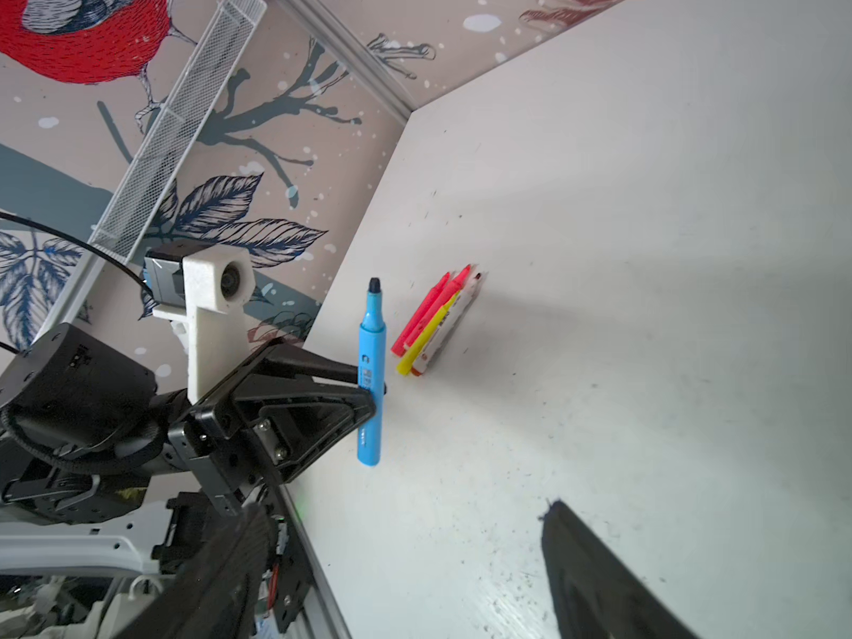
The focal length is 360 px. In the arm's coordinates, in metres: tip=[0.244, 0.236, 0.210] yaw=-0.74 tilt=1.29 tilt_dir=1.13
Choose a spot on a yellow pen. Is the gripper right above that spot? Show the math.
Yellow pen: pixel (412, 353)
Going straight down, the gripper lands at: (653, 579)
Offset right in the picture: about -0.171 m
Offset up in the picture: about 0.220 m
Picture right, in the arm's axes = (cos(yaw), sin(yaw)) = (cos(-0.74), sin(-0.74)) = (0.738, -0.674)
Picture up, in the arm's axes = (-sin(yaw), cos(yaw)) = (0.674, 0.738)
Move = offset right * picture right + offset up * picture up = -0.171 * (0.738, -0.674) + 0.220 * (0.674, 0.738) = (0.022, 0.278) m
New position = tip + move = (0.244, 0.236) + (0.022, 0.278) = (0.266, 0.514) m
Length of the move = sqrt(0.022^2 + 0.278^2) = 0.279 m
Lined up (within 0.02 m)? 0.279 >= 0.02, so no
